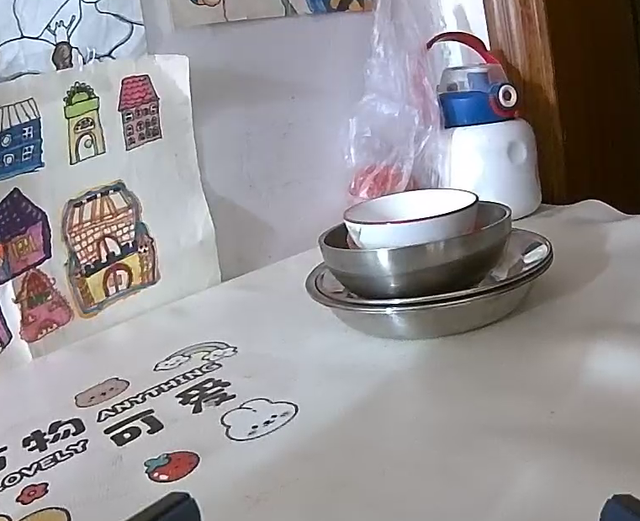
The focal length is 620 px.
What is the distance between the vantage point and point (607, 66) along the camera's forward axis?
678mm

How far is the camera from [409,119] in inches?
21.97

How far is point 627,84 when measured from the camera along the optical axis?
71.0cm

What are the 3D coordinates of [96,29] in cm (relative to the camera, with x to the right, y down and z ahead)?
(-19.4, -20.1, 48.8)

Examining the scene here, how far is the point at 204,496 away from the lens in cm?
25.8

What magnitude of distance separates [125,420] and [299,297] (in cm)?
19.1

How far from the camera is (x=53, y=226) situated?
1.604 feet

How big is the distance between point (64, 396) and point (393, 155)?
355 mm

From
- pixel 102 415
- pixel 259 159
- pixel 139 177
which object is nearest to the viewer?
pixel 102 415

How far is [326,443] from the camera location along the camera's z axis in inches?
11.06

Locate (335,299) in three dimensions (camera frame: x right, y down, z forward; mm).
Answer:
(9, 23, 379)

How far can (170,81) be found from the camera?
528mm

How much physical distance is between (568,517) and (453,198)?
0.26 m

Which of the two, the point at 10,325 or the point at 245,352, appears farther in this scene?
the point at 10,325

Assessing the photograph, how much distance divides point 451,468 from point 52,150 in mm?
409

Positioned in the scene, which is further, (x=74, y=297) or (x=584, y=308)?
(x=74, y=297)

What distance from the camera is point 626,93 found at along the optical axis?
2.318ft

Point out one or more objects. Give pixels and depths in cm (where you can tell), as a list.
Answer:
- shallow steel plate (436, 307): 34.4 cm
- white bottle (490, 147): 56.6 cm
- white ceramic bowl (415, 215)
- steel bowl (419, 265): 35.9 cm
- clear plastic bag (394, 118)
